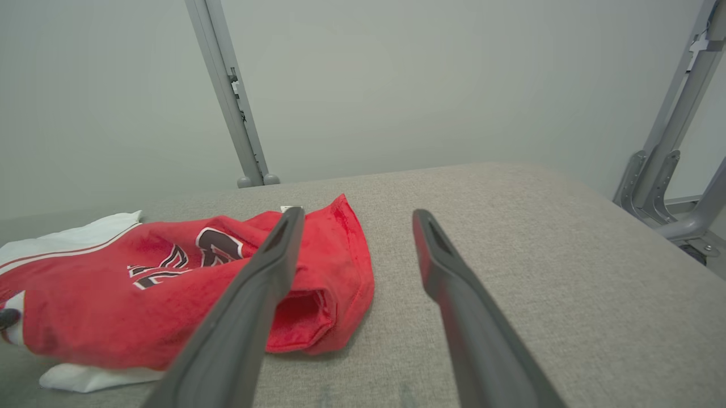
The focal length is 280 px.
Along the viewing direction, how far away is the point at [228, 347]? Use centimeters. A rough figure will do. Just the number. 6
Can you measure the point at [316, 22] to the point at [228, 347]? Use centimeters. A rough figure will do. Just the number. 62
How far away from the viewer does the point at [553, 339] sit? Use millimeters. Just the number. 180
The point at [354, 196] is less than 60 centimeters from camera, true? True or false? True.
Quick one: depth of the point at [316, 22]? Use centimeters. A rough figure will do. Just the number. 54
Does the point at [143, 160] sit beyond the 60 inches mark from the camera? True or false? False.
